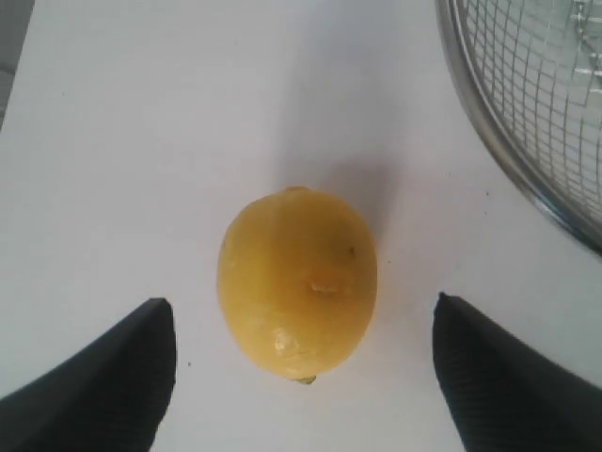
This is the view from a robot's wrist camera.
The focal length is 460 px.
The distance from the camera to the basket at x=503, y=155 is 124 mm.
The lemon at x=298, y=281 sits 149 mm from the camera.
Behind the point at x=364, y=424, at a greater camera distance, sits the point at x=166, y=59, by 70 mm.
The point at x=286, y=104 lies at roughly 224 mm from the camera.
